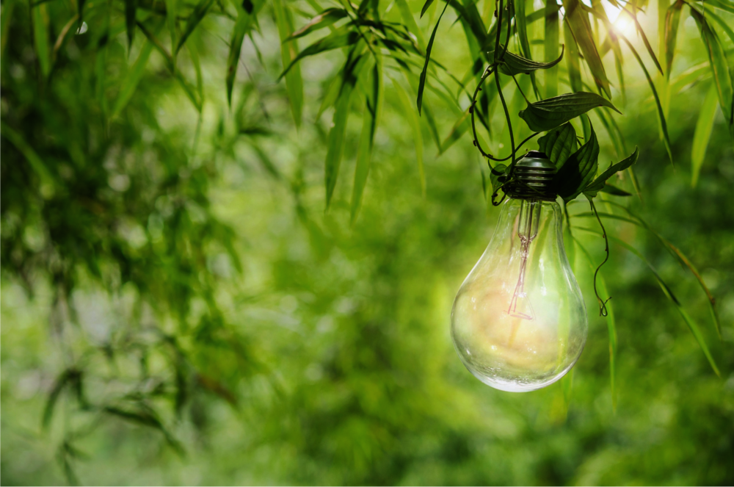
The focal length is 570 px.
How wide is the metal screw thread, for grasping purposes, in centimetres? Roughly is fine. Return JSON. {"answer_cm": 2}
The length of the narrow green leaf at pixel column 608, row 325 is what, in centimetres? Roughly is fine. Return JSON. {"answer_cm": 10}
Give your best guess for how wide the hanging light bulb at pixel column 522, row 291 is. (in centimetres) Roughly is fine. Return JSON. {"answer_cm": 5}
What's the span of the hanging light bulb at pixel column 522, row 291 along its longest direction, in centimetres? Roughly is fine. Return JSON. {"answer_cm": 11}
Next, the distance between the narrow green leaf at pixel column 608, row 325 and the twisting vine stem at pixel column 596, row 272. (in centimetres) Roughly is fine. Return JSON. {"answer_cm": 6}
